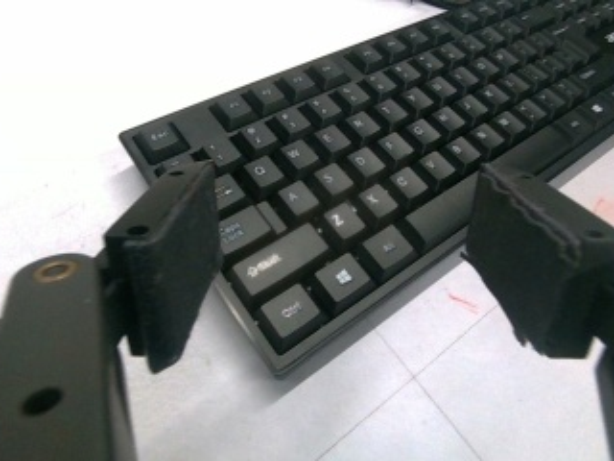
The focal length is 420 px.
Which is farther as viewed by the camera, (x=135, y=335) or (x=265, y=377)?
(x=265, y=377)

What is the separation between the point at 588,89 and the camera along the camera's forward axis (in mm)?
238

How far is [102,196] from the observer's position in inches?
7.45

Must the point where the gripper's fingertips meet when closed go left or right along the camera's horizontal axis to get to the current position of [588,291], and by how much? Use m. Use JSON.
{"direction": "right", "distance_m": 0.045}

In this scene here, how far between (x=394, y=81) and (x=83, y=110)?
163 millimetres

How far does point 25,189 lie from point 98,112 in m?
0.054

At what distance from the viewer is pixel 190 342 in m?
0.156

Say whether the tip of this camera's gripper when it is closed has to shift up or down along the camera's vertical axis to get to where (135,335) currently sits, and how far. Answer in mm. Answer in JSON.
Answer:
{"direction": "down", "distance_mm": 25}

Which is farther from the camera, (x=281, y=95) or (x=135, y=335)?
(x=281, y=95)

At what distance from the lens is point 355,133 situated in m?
0.197

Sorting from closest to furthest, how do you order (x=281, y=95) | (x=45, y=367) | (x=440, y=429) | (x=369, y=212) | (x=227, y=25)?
1. (x=45, y=367)
2. (x=440, y=429)
3. (x=369, y=212)
4. (x=281, y=95)
5. (x=227, y=25)

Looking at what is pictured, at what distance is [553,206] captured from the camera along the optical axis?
84 millimetres

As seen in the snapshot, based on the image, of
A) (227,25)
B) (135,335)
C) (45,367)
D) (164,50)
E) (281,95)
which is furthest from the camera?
(227,25)

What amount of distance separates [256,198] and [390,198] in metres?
0.057

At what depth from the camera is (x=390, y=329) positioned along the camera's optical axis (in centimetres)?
16.7

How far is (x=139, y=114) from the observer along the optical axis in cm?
21.7

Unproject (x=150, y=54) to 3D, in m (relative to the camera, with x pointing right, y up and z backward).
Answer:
(-0.091, 0.103, -0.244)

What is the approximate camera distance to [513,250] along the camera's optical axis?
0.294 feet

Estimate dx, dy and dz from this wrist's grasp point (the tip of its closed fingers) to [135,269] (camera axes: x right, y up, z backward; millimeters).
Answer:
(-38, -12, 32)

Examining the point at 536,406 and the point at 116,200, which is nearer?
the point at 536,406

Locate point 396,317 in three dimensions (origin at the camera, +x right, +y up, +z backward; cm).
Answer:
(3.7, -3.6, -17.0)

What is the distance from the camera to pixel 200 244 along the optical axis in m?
0.098

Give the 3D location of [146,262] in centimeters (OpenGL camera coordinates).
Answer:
(-2.9, -0.6, -7.6)

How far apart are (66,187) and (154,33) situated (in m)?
0.121

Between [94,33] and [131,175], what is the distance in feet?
0.375

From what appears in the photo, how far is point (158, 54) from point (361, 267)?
18.1 cm

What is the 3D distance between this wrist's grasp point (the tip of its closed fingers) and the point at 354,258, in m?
0.064
